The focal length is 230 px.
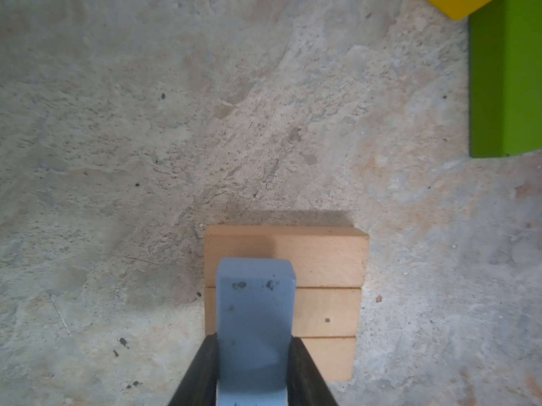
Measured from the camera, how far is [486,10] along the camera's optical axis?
10.7 centimetres

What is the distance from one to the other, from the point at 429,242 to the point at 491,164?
0.045 meters

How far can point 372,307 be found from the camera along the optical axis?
5.13 inches

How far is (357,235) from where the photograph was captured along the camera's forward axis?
10.7 centimetres

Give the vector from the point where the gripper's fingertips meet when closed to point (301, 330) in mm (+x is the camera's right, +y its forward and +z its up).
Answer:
(25, 20, -2)

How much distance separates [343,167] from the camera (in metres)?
0.116

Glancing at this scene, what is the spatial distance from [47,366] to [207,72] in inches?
6.66

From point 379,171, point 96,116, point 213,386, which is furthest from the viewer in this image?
point 379,171

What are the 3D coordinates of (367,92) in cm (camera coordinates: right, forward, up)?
(4.3, 11.2, 4.7)

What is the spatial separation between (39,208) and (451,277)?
8.48 inches

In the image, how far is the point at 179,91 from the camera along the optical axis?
100mm

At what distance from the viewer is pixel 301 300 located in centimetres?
10.8

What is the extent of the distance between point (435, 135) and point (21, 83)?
18.9 centimetres

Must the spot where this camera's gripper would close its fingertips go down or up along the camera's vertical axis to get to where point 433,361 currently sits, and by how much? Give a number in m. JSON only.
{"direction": "down", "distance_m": 0.033}

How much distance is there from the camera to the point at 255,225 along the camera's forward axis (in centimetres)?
11.1

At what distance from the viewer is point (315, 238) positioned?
0.341 ft

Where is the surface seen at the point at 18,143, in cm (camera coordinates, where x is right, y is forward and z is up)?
(-11.4, 9.3, 2.6)

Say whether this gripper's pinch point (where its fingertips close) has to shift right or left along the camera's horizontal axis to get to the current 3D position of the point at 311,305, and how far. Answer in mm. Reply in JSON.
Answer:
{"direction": "right", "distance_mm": 29}

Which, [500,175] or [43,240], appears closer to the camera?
[43,240]

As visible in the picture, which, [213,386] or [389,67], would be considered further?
[389,67]

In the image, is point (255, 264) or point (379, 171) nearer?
point (255, 264)

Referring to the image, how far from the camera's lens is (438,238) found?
12.9 cm

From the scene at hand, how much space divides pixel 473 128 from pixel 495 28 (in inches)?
1.41

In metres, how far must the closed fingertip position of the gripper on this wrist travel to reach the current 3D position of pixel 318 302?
0.040

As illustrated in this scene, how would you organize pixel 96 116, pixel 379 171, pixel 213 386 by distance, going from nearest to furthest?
pixel 213 386, pixel 96 116, pixel 379 171

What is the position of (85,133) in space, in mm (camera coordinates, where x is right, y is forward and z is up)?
(-84, 97, 29)
